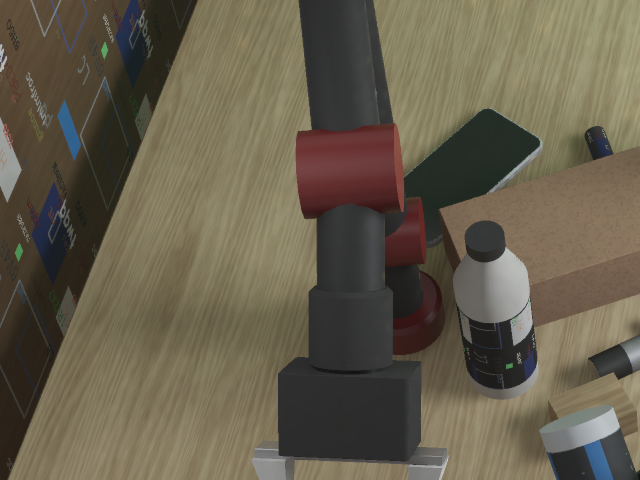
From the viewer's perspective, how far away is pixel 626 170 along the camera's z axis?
1.702 meters

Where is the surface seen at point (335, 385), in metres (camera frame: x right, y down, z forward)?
(0.009, 0.086, 1.217)

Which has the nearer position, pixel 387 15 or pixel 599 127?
pixel 599 127

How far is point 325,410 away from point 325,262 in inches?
3.47

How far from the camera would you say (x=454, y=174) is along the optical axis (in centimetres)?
179.4

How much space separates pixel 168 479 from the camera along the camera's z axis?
1652 mm

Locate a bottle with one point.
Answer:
[495,315]

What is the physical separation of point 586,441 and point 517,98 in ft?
1.573

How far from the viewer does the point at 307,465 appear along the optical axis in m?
1.640

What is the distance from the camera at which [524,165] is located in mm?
1795

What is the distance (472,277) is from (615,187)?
206 millimetres

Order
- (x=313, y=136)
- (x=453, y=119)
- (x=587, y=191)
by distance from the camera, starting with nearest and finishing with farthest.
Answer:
(x=313, y=136) < (x=587, y=191) < (x=453, y=119)

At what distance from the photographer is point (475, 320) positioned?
1573 mm

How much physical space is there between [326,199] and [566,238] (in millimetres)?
500

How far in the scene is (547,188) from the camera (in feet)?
5.586

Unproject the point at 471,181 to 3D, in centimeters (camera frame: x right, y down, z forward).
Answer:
(13.2, -5.1, 178.7)

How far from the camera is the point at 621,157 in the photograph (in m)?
1.711

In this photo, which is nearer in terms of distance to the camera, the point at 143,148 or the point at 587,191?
the point at 587,191
